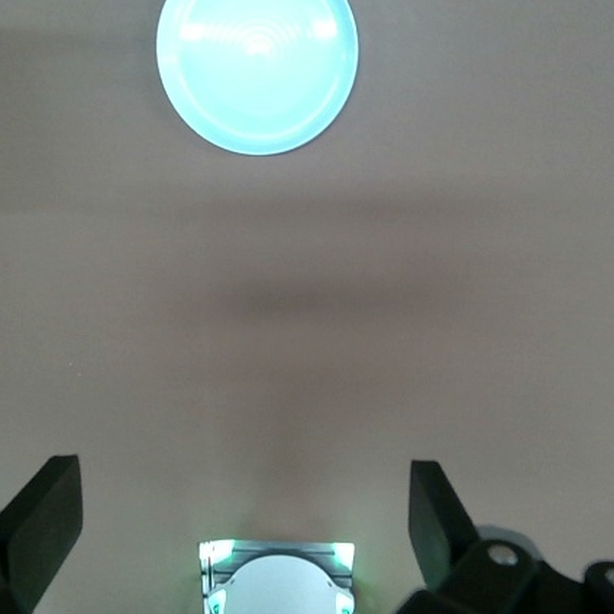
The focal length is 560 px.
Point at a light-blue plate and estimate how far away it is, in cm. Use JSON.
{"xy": [257, 39], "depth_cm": 52.1}
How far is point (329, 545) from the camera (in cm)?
70.6
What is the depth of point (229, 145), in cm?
54.5
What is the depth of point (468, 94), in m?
0.533
